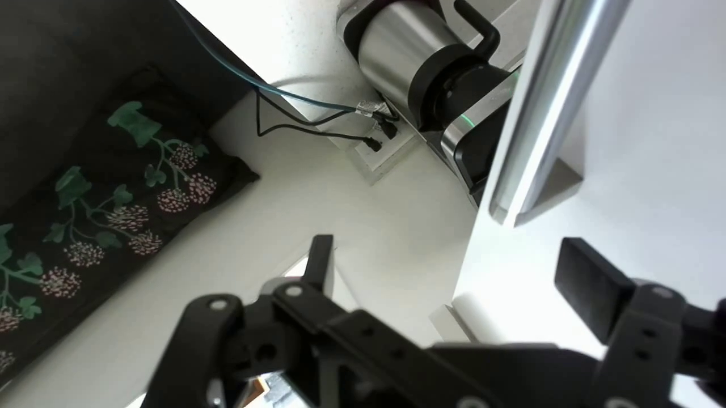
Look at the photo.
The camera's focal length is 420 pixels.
Of the spot at [520, 137] and the spot at [541, 48], the more remote from the camera is the spot at [520, 137].
When the spot at [520, 369] and the handle at [555, 107] are compared by camera distance, the farther is the handle at [555, 107].
Measured from the camera, the spot at [444, 366] is 7.7 cm away.
Along the camera's viewing axis, the spot at [153, 185] is 93.7 cm out.
Of the spot at [664, 321] and the spot at [120, 200], the one in front from the camera's view is the spot at [664, 321].
From the spot at [664, 321] to the handle at [555, 107] it is 6.4 cm.
Going straight from the spot at [120, 200] to the spot at [444, 366] covers 104.0 cm.
